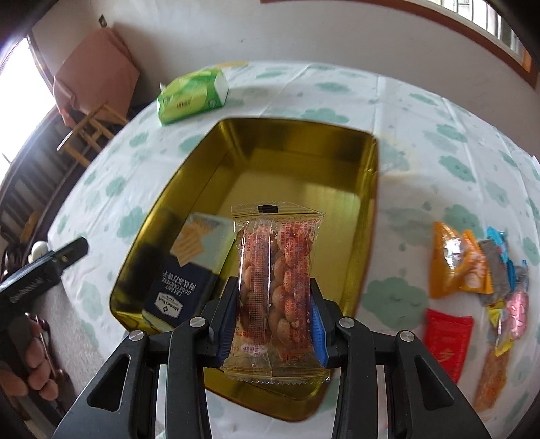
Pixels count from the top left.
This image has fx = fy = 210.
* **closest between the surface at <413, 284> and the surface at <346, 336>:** The surface at <346, 336>
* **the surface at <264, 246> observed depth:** 5 in
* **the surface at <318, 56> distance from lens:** 32 in
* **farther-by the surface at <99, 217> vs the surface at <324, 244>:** 3 in
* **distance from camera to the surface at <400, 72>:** 26 in
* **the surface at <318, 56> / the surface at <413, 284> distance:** 47 in
